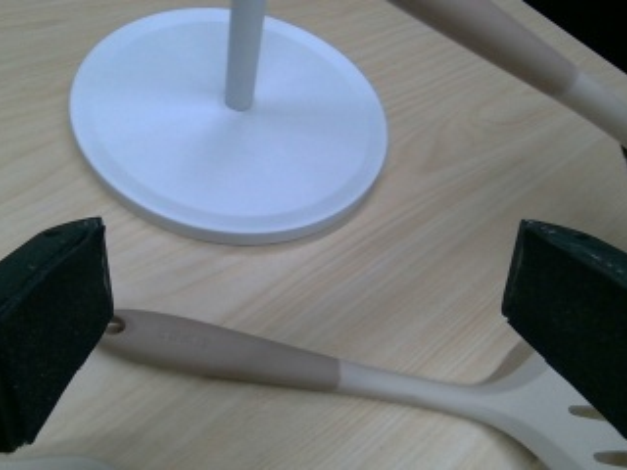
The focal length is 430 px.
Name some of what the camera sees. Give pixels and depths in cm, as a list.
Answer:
- handle (236, 353): 19.3 cm

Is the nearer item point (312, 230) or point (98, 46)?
point (312, 230)

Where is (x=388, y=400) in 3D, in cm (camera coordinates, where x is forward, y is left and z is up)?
(21.2, -3.7, -8.1)

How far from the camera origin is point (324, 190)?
261mm

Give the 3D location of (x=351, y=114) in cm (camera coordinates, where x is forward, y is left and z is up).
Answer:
(30.5, -2.6, 8.6)

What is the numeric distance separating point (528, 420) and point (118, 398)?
0.637 feet

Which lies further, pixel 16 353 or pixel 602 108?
pixel 602 108

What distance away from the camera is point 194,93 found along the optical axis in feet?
0.91

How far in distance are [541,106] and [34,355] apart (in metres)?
0.42

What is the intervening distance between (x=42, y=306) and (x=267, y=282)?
0.544 ft

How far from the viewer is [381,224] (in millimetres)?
272

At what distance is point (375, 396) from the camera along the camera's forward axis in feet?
0.69

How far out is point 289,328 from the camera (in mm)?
220

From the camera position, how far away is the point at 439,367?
230 mm

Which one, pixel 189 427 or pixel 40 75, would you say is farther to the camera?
pixel 40 75

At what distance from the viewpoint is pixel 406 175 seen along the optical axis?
0.30 metres

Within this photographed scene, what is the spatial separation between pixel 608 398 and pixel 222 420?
0.507 ft

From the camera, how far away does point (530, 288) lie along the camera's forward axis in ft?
0.31
